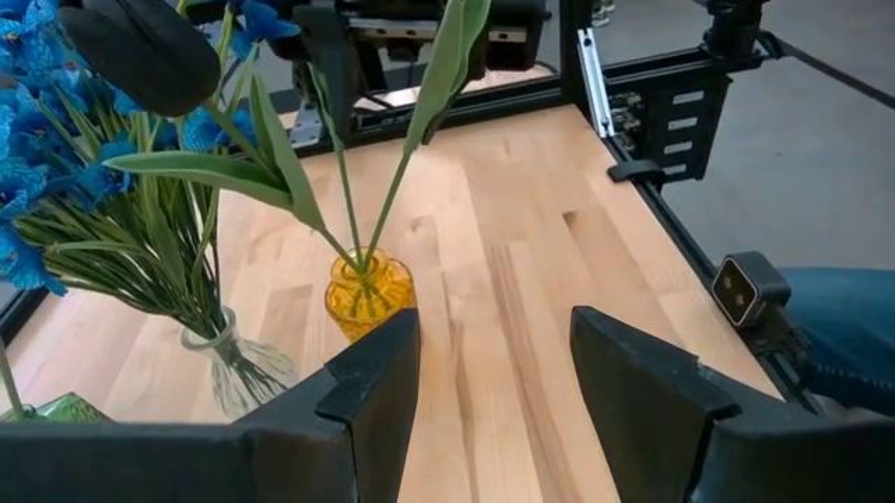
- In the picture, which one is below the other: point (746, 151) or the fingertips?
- The fingertips.
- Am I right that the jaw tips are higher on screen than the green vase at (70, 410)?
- Yes.
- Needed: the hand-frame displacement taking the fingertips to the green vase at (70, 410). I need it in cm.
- Left by 28.9 cm, down by 16.3 cm, forward by 17.3 cm.
